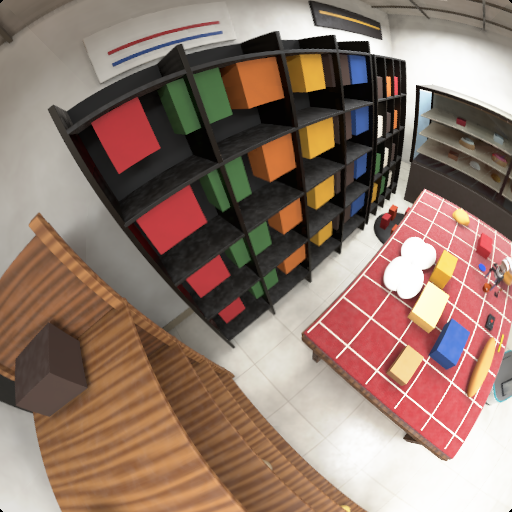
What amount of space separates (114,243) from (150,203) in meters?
0.909

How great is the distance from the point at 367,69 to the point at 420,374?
2.418m

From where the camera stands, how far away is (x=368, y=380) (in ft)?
3.265

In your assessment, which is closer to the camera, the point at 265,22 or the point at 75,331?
the point at 75,331

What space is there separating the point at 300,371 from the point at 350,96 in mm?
2735

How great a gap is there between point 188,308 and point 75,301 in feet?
6.021

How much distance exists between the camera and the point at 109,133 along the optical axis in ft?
2.109

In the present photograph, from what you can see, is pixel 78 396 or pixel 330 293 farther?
pixel 330 293

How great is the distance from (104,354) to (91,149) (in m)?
0.997

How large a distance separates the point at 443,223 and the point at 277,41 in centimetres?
207.4

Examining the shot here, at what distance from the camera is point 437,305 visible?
105.6 centimetres

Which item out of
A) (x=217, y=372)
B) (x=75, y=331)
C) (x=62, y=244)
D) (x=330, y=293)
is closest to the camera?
(x=62, y=244)

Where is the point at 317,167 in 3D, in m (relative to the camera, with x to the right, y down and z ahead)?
(0.537, -0.772, 1.732)

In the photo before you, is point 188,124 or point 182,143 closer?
point 188,124

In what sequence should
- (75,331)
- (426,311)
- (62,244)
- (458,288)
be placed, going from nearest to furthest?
(62,244) → (75,331) → (426,311) → (458,288)

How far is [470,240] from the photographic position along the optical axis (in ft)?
4.391

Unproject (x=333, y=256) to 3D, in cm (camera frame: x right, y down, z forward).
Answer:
(96.8, 0.6, 258.9)

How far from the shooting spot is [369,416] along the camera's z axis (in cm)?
135.5

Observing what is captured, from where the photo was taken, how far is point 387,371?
0.973m

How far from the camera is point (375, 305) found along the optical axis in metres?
1.290

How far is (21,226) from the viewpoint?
0.886 m

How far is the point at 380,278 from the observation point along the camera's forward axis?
1.407m

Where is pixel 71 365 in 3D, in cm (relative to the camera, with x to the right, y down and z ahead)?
(-69.0, 40.9, 52.6)
